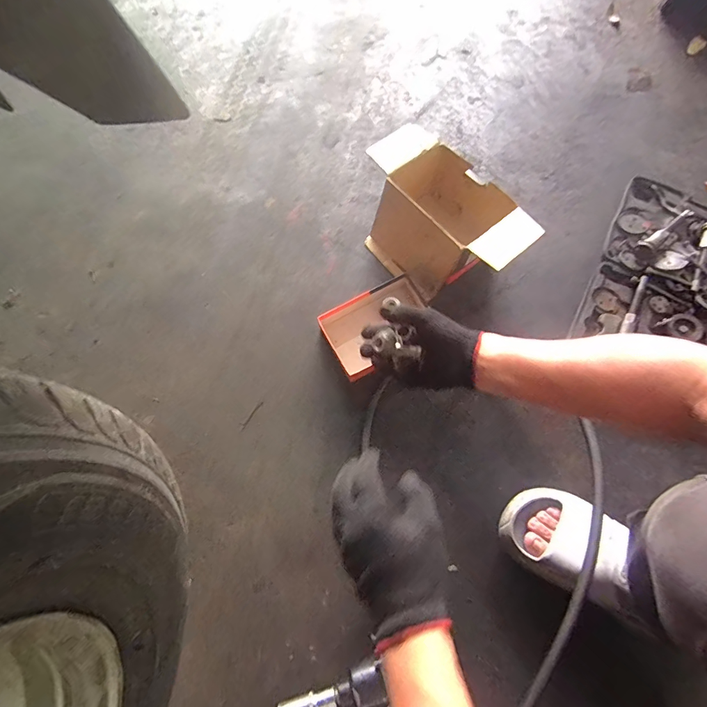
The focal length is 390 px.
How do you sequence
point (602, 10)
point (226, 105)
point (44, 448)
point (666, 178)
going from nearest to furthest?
point (44, 448) < point (666, 178) < point (226, 105) < point (602, 10)

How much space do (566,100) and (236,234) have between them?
83.2 cm

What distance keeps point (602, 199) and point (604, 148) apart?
0.150 metres

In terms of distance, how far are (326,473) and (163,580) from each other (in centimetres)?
33.4

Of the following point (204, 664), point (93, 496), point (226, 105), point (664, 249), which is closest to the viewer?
point (93, 496)

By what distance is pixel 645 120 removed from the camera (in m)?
0.884

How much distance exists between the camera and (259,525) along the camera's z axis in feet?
2.057

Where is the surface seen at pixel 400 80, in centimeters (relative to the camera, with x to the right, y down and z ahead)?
(11.3, -65.7, 93.7)

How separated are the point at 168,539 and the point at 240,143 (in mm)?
862

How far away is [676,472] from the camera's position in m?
0.612

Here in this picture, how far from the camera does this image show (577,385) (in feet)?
1.352

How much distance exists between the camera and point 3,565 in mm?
175

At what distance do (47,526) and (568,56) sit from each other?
1.298 metres

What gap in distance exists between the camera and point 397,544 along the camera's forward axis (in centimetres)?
34.7

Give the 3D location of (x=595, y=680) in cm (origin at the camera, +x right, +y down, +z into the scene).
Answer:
(37.5, 50.8, 60.4)

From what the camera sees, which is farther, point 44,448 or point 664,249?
point 664,249

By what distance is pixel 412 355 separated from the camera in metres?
0.516

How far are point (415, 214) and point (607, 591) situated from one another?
0.611 metres

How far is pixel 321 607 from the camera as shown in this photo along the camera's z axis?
1.912 feet

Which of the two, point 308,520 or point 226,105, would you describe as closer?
point 308,520

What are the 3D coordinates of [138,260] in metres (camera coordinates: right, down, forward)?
(-0.426, -0.184, 0.770)

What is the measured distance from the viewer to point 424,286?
28.14 inches

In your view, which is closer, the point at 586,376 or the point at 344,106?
the point at 586,376
